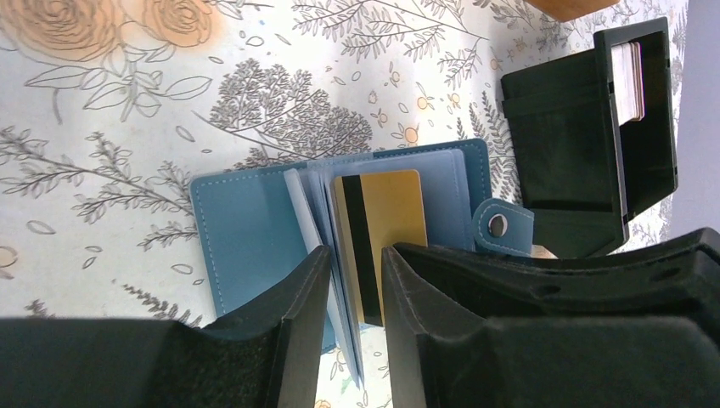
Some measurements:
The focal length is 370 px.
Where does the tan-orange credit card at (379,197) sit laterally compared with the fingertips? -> 1.0 centimeters right
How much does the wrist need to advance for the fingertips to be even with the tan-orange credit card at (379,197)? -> 2.7 centimeters
